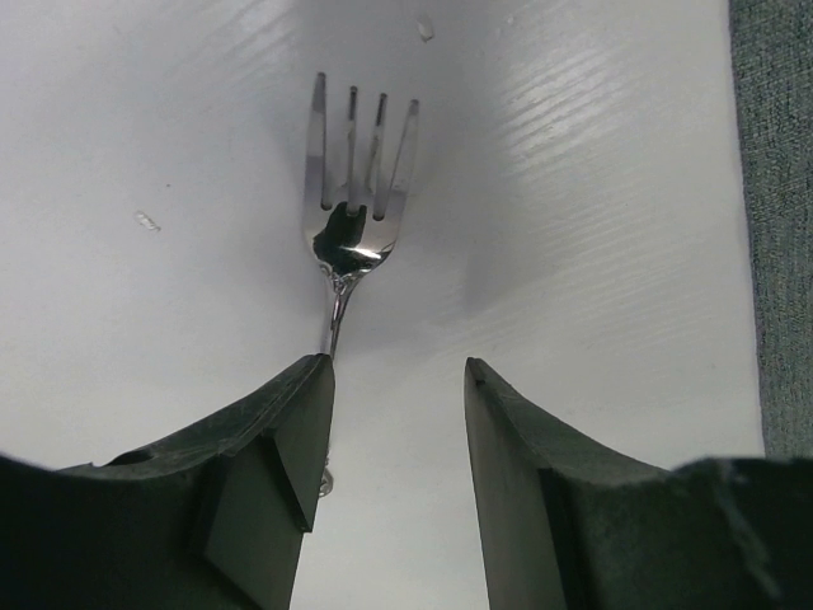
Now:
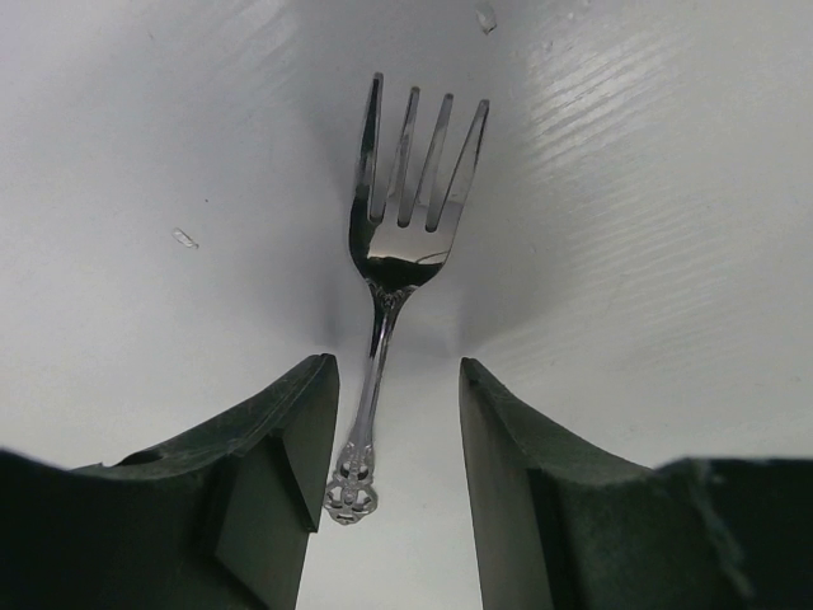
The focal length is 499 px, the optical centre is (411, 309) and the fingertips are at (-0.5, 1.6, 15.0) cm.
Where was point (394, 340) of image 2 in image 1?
[345, 321]
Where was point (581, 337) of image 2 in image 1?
[519, 323]
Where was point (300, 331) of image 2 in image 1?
[258, 312]
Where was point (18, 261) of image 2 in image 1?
out of view
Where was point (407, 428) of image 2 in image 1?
[362, 409]
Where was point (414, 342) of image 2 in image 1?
[368, 323]
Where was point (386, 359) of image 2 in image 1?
[339, 339]
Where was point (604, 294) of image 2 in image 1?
[538, 282]
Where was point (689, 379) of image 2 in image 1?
[618, 364]
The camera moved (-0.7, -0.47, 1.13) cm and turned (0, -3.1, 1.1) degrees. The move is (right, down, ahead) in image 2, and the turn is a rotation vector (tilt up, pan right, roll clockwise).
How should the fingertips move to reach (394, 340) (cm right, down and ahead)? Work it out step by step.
Match in image 1: (345, 321)
Lens distortion: small
Corrected for the turn = (345, 321) rotated by (0, 3.1, -1.1) degrees = (373, 322)
Parallax in x = 373 - 394 = -21 px
Pixels from centre = 373 - 411 = -38 px
Depth = (focal length * move right - pixels from centre * move ahead) / parallax = (499 * (-0.7) - (-38) * 1.13) / (-21) = (-349.3 - (-42.94)) / (-21) = -306.36 / (-21) = 14.6 cm
Right of the camera = (x - centre x) * depth / focal length = (394 - 411) * 14.6 / 499 = -0.5 cm
Down from the camera = (y - centre y) * depth / focal length = (340 - 309) * 14.6 / 499 = 0.9 cm
From the fingertips = (right, down, depth) - fingertips = (-0.5, 0.9, 14.6) - (-0.5, 1.6, 15.0) = (0.0, -0.7, -0.4) cm
Between the fingers? yes
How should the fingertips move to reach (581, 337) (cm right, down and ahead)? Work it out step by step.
Match in image 1: (519, 323)
Lens distortion: small
Corrected for the turn = (519, 323) rotated by (0, 3.1, -1.1) degrees = (548, 321)
Parallax in x = 548 - 581 = -33 px
Pixels from centre = 548 - 411 = 137 px
Depth = (focal length * move right - pixels from centre * move ahead) / parallax = (499 * (-0.7) - 137 * 1.13) / (-33) = (-349.3 - 154.81) / (-33) = -504.11 / (-33) = 15.3 cm
Right of the camera = (x - centre x) * depth / focal length = (581 - 411) * 15.3 / 499 = 5.2 cm
Down from the camera = (y - centre y) * depth / focal length = (337 - 309) * 15.3 / 499 = 0.9 cm
From the fingertips = (right, down, depth) - fingertips = (5.2, 0.9, 15.3) - (-0.5, 1.6, 15.0) = (5.7, -0.7, 0.3) cm
Between the fingers? no
